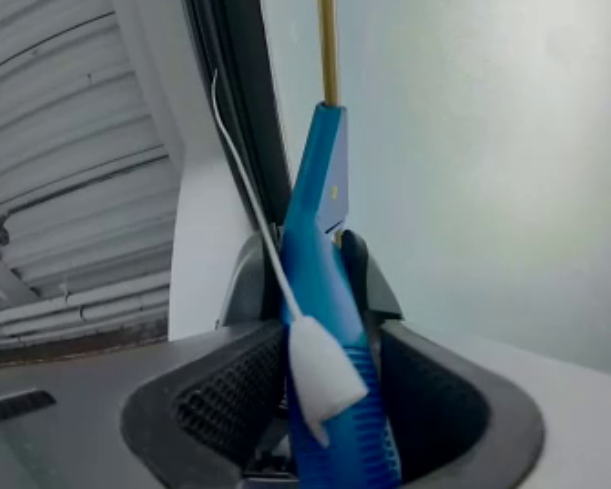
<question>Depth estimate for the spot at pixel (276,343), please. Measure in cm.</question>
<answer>About 9.2 cm from the camera.</answer>
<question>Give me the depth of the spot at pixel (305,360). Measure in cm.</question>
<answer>It's roughly 8.9 cm from the lens.</answer>
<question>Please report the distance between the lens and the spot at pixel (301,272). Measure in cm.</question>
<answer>The camera is 10.6 cm from the spot at pixel (301,272).</answer>
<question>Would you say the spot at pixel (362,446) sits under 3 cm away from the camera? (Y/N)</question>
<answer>N</answer>
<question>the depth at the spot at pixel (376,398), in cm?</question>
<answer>The depth is 8.8 cm.</answer>
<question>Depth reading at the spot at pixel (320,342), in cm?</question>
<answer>Depth: 9.1 cm.</answer>
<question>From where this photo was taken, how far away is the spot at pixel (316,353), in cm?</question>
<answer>8.9 cm or so.</answer>
